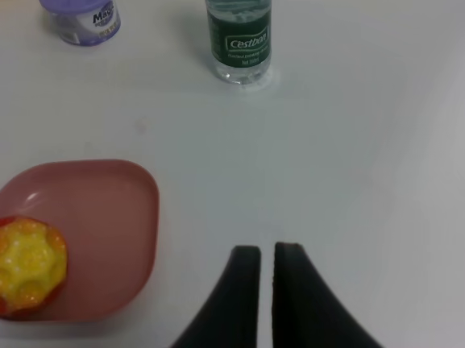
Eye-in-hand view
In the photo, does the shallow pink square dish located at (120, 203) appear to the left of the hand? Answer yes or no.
yes
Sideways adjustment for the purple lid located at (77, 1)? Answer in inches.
left 6 inches
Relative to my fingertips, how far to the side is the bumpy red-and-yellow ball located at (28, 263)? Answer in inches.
left 6 inches
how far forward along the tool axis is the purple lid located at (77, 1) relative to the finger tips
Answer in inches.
15 inches
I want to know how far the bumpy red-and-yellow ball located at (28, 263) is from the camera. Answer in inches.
12 inches
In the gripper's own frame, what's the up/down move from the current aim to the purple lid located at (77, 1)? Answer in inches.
up 1 inch
